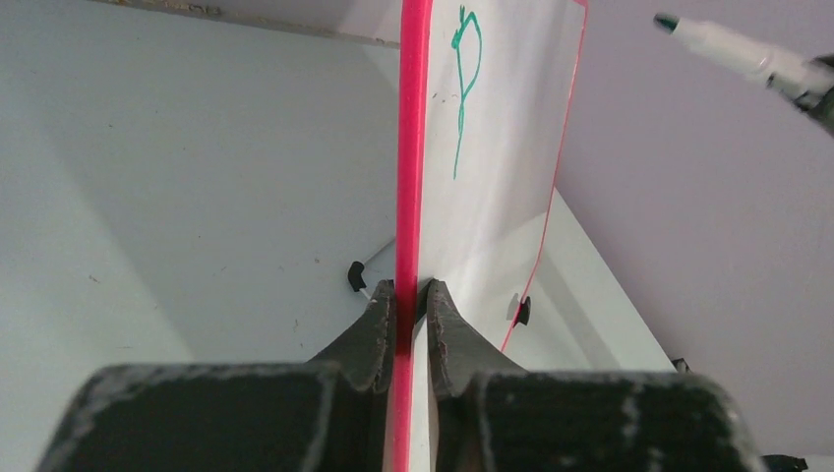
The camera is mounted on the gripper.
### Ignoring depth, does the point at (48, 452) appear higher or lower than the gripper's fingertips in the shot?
lower

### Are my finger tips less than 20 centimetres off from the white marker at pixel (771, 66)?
yep

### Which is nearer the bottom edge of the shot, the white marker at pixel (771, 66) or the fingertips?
the fingertips

